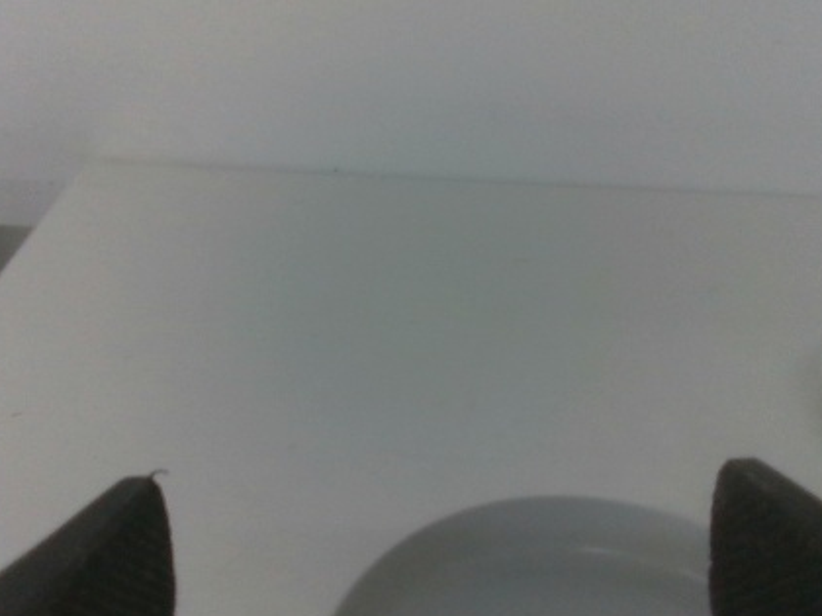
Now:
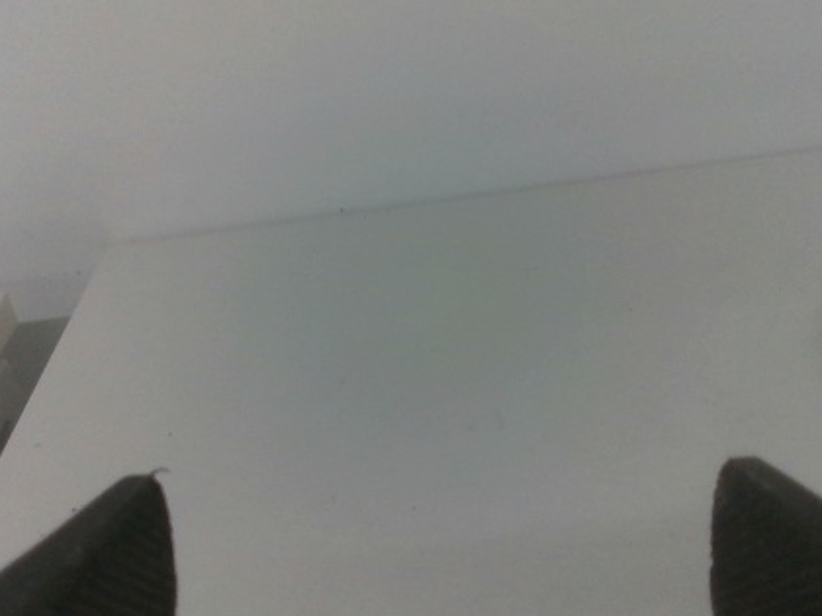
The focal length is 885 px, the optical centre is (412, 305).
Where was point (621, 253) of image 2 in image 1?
[614, 261]
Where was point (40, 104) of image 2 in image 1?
out of view
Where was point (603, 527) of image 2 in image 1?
[567, 522]
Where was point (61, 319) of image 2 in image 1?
[24, 227]
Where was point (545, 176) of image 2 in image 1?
[548, 174]
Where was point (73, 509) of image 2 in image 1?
[14, 414]
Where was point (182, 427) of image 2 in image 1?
[143, 352]
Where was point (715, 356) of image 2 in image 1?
[697, 376]
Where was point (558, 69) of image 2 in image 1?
[583, 68]
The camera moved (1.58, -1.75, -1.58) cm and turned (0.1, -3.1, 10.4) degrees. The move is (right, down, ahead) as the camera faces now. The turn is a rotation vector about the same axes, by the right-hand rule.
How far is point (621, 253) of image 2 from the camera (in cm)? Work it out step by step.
Same point in image 1: (614, 261)
Lens distortion: small
Corrected for the turn = (614, 261) rotated by (-0.1, 3.1, -10.4) degrees = (653, 221)
Disparity in x = 653 - 621 = 32 px
Pixels from centre = 653 - 412 = 241 px
Depth = (focal length * move right - pixels from centre * move ahead) / disparity = (885 * 1.58 - 241 * (-1.58)) / 32 = (1398.3 - (-380.78)) / 32 = 1779.08 / 32 = 55.6 cm
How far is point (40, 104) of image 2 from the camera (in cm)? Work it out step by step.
Same point in image 1: out of view, so can't triangulate
Estimated depth ≈ 60.1 cm
